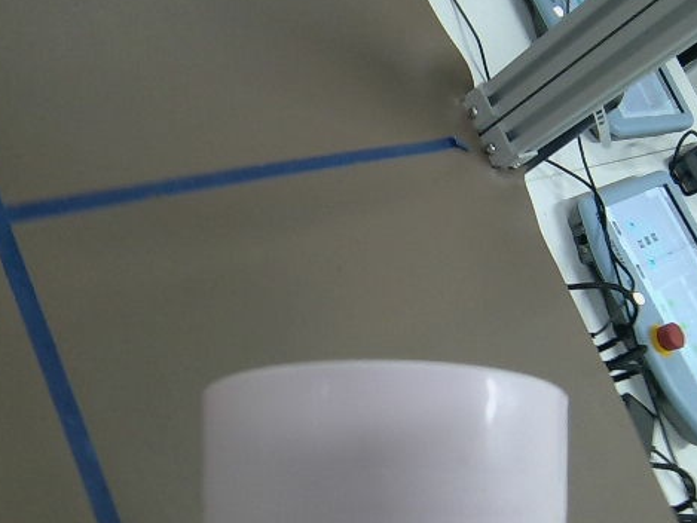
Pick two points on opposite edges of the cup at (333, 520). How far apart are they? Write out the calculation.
Physical span: about 6.3 cm
Endpoints: (204, 520), (566, 520)
Span in the image = 566 - 204 = 362 px
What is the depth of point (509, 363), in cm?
48.7
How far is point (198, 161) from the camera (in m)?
0.41
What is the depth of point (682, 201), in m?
0.86
